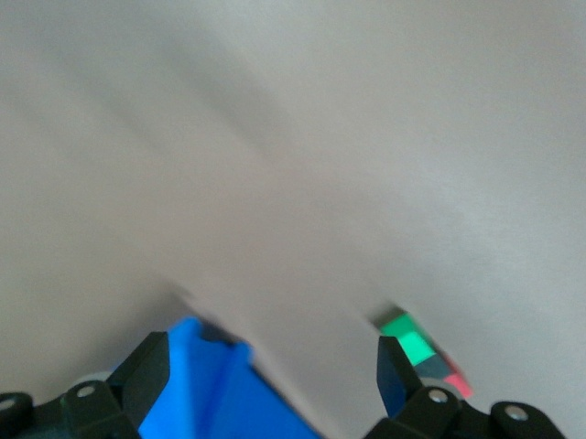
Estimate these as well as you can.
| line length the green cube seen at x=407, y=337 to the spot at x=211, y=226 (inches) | 9.0 |
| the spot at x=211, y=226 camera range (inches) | 14.2 |
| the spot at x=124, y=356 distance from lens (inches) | 16.9 |
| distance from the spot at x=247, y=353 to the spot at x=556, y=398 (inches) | 13.3 |
